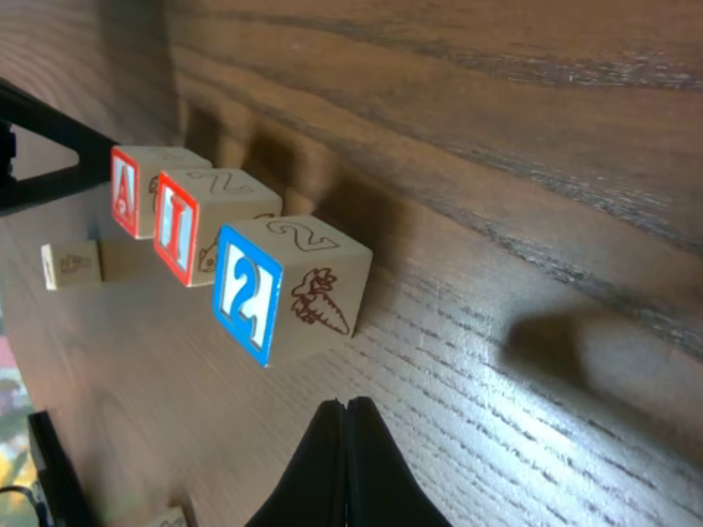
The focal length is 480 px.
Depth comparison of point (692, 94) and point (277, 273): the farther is point (277, 273).
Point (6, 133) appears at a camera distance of 20.9 centimetres.
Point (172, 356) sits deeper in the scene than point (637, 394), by 16.0 centimetres.
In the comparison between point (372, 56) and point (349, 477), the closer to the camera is point (349, 477).
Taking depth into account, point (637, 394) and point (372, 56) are 9.5 centimetres apart.
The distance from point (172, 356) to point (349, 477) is 20.5 centimetres.
